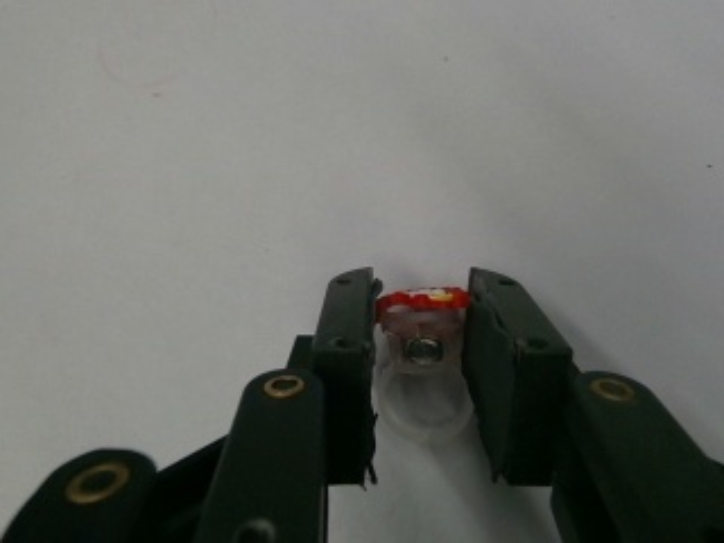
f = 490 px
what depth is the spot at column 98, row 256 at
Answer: About 13.7 cm.
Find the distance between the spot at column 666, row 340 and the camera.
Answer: About 10.3 cm.
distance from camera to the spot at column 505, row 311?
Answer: About 7.7 cm.
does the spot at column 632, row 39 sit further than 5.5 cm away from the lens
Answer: Yes.
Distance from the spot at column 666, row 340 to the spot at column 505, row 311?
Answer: About 5.1 cm.
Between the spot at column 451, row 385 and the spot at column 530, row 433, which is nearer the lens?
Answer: The spot at column 530, row 433.
